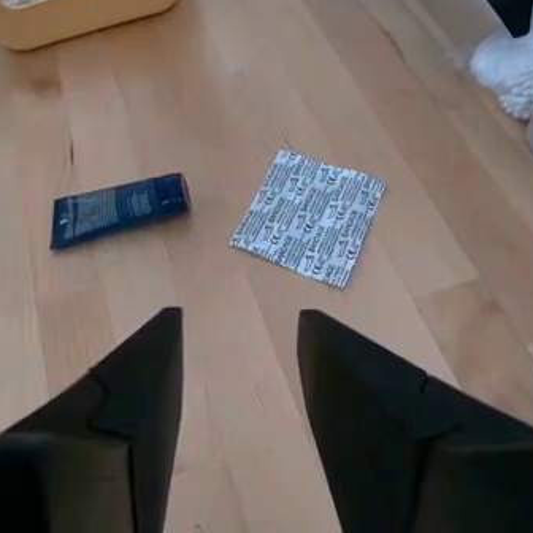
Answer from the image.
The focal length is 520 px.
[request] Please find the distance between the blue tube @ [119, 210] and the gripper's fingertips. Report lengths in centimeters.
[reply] 26.1 cm
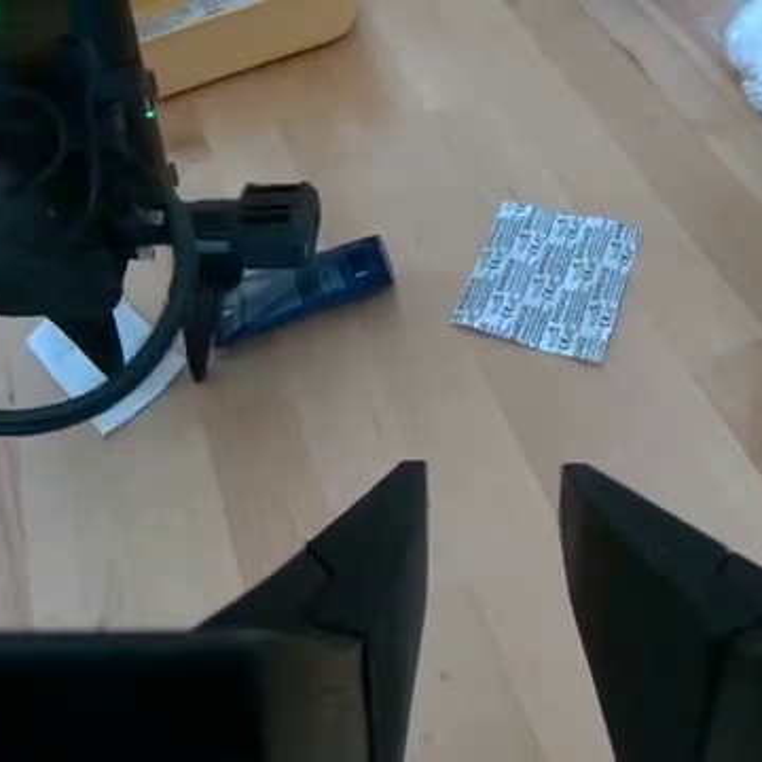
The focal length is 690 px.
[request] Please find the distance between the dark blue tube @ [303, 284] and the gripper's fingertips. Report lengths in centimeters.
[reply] 27.7 cm
